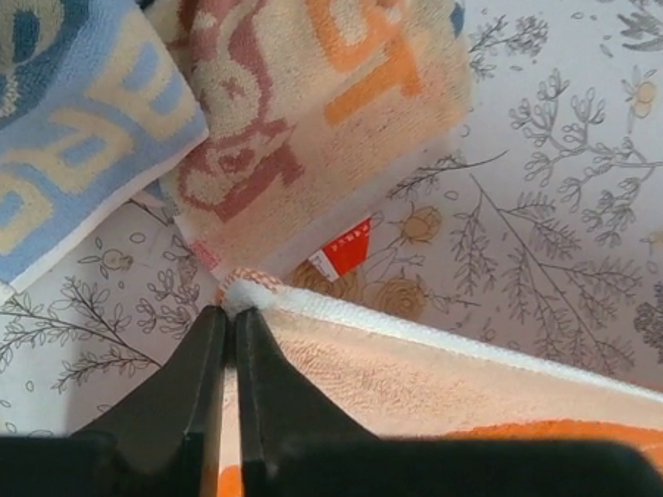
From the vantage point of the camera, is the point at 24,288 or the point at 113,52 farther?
the point at 24,288

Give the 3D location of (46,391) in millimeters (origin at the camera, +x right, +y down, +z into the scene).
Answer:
(-125, 63, 263)

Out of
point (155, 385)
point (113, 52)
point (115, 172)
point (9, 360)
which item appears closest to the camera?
point (155, 385)

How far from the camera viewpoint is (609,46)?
1.065 ft

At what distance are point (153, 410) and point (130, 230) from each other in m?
0.190

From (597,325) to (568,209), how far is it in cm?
7.2

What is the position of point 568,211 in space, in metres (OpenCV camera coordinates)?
(0.118, -0.019, 0.341)

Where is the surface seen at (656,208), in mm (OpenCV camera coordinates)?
(170, -22, 362)

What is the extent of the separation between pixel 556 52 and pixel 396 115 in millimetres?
96

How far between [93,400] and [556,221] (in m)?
0.243

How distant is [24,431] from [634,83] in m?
0.338

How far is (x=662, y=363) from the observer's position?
0.394m

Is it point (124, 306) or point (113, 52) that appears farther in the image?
point (124, 306)

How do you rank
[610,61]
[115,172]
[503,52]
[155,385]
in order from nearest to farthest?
[155,385] → [115,172] → [503,52] → [610,61]

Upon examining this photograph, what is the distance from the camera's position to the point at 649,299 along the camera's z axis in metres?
0.377

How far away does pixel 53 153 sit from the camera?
208 millimetres

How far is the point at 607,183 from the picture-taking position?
0.345 metres

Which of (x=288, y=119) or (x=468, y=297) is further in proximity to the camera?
(x=468, y=297)

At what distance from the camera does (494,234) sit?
0.328 meters

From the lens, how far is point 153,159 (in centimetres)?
22.7

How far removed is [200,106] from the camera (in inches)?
9.05

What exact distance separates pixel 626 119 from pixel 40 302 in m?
0.296

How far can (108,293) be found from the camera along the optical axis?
0.860 ft
